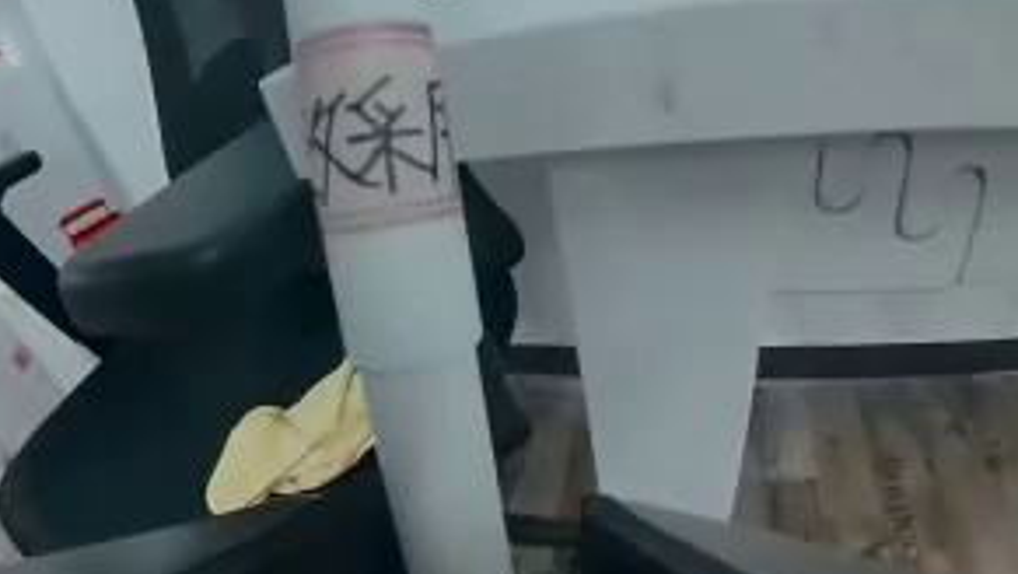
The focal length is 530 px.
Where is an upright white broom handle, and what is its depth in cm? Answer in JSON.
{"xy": [390, 243], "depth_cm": 7.5}
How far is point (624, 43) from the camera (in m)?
0.075
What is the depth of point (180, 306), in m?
0.125
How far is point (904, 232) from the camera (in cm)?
9.9
